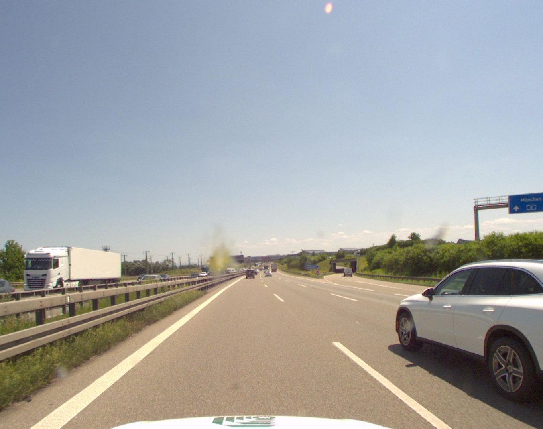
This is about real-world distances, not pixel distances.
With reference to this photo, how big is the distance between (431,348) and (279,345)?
2.83m

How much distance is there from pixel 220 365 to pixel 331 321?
243 inches

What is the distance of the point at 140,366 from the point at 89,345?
3.96ft

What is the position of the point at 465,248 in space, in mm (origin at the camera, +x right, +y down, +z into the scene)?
(19911, 3730, 42069)

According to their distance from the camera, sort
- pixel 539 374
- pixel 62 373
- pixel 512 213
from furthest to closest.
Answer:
pixel 512 213 > pixel 62 373 > pixel 539 374

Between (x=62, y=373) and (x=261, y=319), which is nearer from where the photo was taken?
(x=62, y=373)

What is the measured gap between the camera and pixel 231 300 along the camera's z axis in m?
20.1

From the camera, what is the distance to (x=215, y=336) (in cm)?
880

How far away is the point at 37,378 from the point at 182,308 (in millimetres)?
11495

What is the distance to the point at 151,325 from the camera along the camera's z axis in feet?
35.1

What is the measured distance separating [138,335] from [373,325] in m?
6.25

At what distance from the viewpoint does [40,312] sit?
6.31m

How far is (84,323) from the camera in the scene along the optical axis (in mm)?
7192

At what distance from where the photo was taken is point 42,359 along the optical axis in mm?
4793

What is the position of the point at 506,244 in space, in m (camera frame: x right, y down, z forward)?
(19.69, 2.77, 34.71)

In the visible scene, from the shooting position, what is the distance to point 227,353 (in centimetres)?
692

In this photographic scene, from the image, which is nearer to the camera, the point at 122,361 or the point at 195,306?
the point at 122,361

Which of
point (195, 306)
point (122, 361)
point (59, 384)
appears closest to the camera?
point (59, 384)

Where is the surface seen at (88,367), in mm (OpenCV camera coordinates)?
(-2999, 2439, 5787)

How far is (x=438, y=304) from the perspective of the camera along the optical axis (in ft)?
20.7

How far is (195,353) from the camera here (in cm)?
692

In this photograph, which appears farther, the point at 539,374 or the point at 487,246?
the point at 487,246

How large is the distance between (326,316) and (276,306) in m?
4.36
